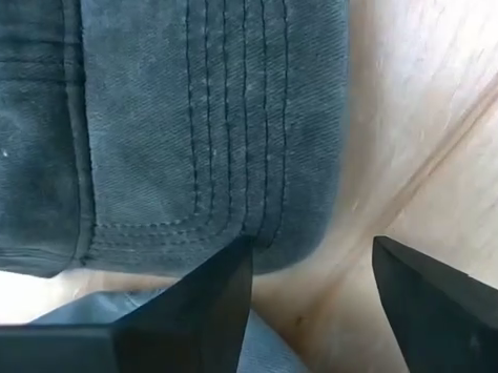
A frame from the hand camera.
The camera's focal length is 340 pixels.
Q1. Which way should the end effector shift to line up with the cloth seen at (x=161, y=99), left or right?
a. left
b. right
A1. a. left

